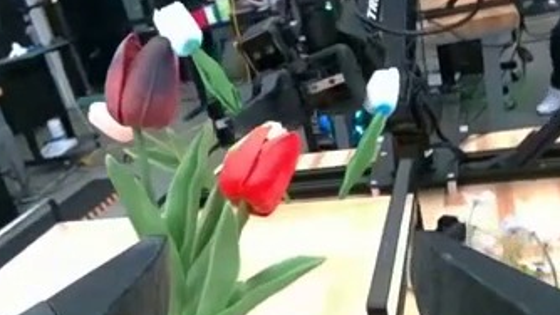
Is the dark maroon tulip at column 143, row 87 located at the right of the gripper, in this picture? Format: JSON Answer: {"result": false}
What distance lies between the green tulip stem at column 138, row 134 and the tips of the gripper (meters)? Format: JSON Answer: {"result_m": 0.169}
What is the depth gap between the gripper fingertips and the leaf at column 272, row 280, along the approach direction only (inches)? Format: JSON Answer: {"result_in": 5.6}
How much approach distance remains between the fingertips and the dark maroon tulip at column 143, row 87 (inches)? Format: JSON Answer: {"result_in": 6.2}
